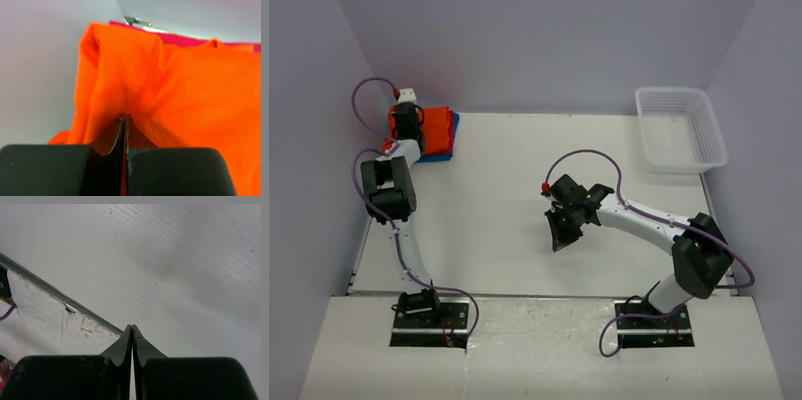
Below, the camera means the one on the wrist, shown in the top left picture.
What distance is there between the spot at (115, 147) and the spot at (26, 49) (metres)? A rough figure will do. Number only. Answer: 0.16
Could you check if the spot at (2, 130) is closer to the camera than 0.42 m? True or false? Answer: True
I want to know how far the spot at (147, 23) is from the camera. In metres, please. A rough figure will do. Number only. Answer: 0.30
Quick one: the spot at (5, 99) or the spot at (133, 144), which is farther out from the camera? Answer: spot at (5, 99)
Please report the distance between the lens and the spot at (26, 49). In metres, please. A rough figure will do. Number only. Answer: 0.17
What distance separates the spot at (239, 25) from the camera (metres)? A rough figure will do. Number only. Answer: 0.21
Depth estimate for the spot at (115, 147), please. In metres, please. A rough figure will do. Number only. Answer: 0.08
